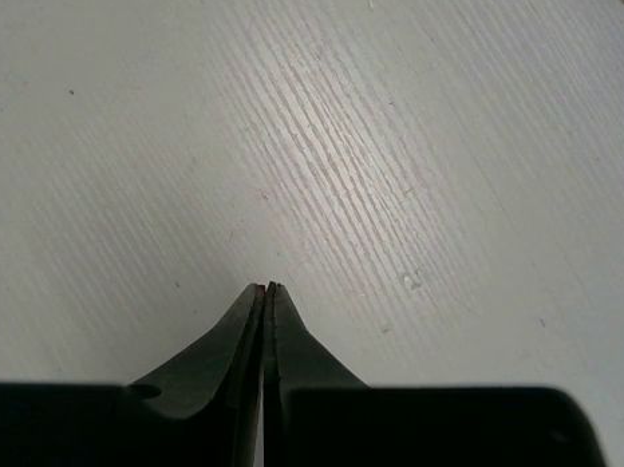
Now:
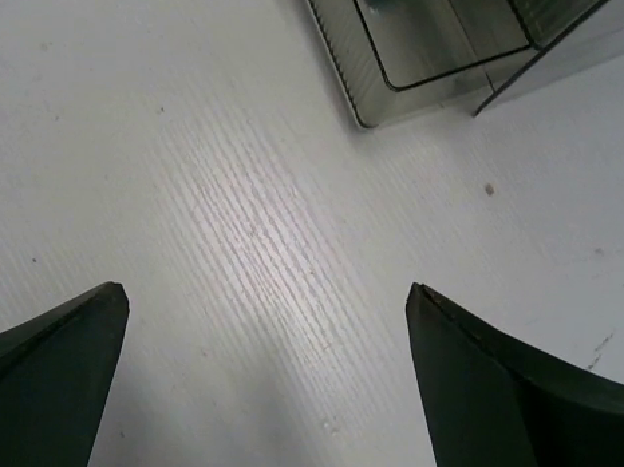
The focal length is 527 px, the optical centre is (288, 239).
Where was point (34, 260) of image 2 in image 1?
[71, 92]
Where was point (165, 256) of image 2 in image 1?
[217, 85]
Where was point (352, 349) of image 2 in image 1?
[439, 194]
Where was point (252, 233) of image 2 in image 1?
[319, 56]
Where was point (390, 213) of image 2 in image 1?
[490, 29]
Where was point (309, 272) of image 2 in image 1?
[388, 102]
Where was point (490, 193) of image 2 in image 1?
out of view
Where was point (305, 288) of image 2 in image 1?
[383, 121]
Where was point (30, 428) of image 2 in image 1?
on the gripper
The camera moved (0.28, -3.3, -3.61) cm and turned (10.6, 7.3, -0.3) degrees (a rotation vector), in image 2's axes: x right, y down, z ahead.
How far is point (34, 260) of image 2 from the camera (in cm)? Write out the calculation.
In image 1: (71, 92)
Lens distortion: small
Without the rotation = (71, 92) rotated by (-10.6, -7.3, 0.3) degrees = (-3, 186)
Shift in y = 186 − 260 = -74 px
Pixels from centre = 186 − 239 = -53 px
Depth = (focal length × move down − pixels from centre × move ahead) ÷ shift = (527 × (-3.3) − (-53) × (-3.61)) ÷ (-74) = (-1739.1 − 191.33) ÷ (-74) = -1930.43 ÷ (-74) = 26.1 cm
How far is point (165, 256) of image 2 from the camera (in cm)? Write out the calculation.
In image 1: (217, 85)
Lens distortion: small
Without the rotation = (217, 85) rotated by (-10.6, -7.3, 0.3) degrees = (151, 184)
Shift in y = 184 − 256 = -72 px
Pixels from centre = 184 − 239 = -55 px
Depth = (focal length × move down − pixels from centre × move ahead) ÷ shift = (527 × (-3.3) − (-55) × (-3.61)) ÷ (-72) = (-1739.1 − 198.55) ÷ (-72) = -1937.65 ÷ (-72) = 26.9 cm
